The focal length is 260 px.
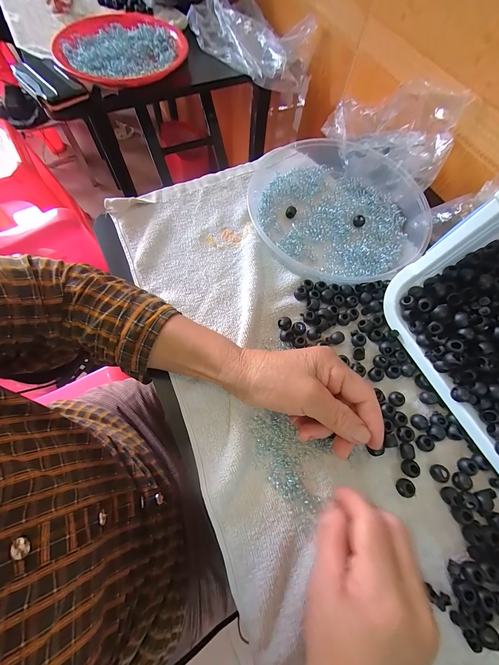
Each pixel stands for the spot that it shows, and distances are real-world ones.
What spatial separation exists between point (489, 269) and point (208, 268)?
297 millimetres

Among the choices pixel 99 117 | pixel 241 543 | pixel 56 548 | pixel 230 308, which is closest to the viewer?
pixel 56 548

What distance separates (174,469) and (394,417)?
1.045 ft

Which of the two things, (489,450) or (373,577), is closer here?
(373,577)

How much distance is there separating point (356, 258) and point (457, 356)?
0.527 feet

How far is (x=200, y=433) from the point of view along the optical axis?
0.255m

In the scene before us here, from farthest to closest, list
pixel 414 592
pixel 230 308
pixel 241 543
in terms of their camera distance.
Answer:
1. pixel 230 308
2. pixel 241 543
3. pixel 414 592

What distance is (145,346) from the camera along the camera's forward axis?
9.06 inches

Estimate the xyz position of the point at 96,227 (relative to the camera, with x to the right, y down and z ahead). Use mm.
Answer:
(-783, -538, 1319)

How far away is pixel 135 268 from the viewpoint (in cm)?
31.5

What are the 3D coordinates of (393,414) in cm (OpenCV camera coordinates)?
(14.8, 8.4, 26.3)

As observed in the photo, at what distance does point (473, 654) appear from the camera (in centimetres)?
20.3

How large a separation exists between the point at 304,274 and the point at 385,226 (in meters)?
0.145

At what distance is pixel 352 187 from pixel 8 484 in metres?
0.495

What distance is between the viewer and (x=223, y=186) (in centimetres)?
37.9

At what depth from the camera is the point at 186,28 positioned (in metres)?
0.558

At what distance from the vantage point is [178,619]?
0.320 m

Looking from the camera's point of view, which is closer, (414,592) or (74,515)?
(414,592)

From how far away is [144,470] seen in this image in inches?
12.74

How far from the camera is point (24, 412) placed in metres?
0.208

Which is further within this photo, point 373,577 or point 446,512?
point 446,512

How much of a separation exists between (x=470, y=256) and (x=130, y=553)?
460mm

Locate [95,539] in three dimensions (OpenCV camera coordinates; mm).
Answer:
(-126, 170, 210)
